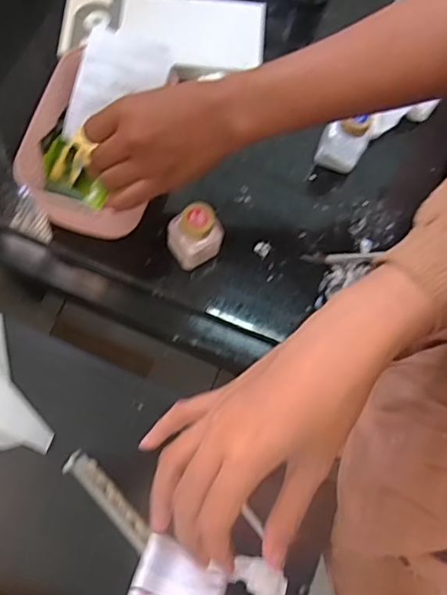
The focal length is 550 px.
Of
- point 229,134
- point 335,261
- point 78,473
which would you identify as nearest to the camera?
point 229,134

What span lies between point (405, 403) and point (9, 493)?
72.7cm

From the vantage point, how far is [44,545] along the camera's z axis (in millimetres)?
886

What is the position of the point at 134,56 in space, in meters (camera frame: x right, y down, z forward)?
(-0.086, -0.230, 0.513)

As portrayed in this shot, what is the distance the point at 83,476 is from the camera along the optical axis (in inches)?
20.27

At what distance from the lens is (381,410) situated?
44.4 cm

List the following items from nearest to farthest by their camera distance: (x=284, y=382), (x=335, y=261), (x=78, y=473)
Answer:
1. (x=284, y=382)
2. (x=78, y=473)
3. (x=335, y=261)

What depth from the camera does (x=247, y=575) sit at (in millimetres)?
535

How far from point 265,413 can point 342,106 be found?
9.35 inches

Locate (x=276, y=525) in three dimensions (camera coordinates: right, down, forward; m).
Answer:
(0.027, 0.123, 0.299)

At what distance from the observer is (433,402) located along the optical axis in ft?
1.30

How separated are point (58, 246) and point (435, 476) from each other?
400 mm

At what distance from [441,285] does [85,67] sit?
391 millimetres

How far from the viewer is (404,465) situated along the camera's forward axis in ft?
1.30

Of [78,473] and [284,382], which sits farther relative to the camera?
[78,473]

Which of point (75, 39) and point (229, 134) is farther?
point (75, 39)

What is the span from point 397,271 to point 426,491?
0.526ft

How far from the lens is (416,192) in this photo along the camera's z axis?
590 millimetres

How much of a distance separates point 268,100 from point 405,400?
246 millimetres

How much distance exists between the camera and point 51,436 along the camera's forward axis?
546mm

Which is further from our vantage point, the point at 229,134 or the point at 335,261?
the point at 335,261

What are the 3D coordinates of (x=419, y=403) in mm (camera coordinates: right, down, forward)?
(139, 76, 408)

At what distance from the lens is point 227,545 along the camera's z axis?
0.29 metres
